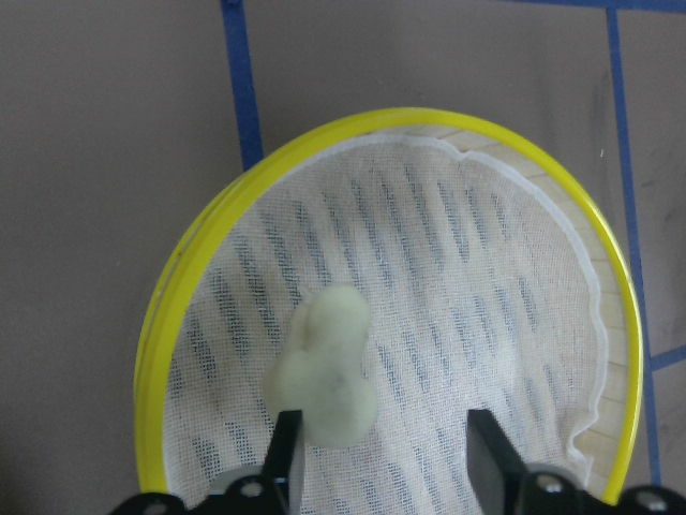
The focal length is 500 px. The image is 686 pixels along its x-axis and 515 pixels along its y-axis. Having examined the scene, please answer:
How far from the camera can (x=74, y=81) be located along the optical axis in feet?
0.634

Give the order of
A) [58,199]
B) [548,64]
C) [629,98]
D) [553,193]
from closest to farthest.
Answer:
[58,199] → [553,193] → [548,64] → [629,98]

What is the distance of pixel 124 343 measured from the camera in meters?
0.201

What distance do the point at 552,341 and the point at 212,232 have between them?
0.598 feet

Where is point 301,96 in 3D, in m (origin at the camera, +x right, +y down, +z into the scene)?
(-0.021, -0.075, 0.231)

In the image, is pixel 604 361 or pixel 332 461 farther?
pixel 604 361

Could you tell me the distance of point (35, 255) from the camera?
18.9 centimetres

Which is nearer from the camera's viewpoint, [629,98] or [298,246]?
[298,246]

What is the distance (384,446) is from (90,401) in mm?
124

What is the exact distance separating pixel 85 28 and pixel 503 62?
0.209 meters

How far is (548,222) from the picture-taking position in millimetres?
241

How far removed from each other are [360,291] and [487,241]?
0.229 feet

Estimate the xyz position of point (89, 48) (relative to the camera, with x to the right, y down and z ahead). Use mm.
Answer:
(-102, -82, 195)

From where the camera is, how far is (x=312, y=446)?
204 mm

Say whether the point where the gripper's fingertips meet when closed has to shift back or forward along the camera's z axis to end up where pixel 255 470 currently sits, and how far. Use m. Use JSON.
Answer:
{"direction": "back", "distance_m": 0.037}

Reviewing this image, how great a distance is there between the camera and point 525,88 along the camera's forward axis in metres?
0.285

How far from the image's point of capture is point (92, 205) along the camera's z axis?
0.196 metres

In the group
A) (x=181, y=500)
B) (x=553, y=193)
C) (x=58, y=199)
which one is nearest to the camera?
(x=181, y=500)

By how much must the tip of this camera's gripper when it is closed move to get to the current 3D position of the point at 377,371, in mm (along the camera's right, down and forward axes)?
(1, -8, 58)

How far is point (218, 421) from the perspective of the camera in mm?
191

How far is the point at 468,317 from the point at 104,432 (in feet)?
0.546

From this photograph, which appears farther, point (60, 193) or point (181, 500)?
point (60, 193)

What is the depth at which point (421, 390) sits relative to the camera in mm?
228

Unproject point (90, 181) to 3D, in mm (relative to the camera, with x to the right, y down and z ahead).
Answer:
(-102, -30, 196)

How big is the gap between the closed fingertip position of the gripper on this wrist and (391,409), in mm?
62

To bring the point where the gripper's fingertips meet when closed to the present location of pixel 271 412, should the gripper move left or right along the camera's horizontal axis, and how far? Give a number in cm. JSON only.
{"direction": "left", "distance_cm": 4.2}

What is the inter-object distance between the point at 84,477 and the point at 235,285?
3.84 inches
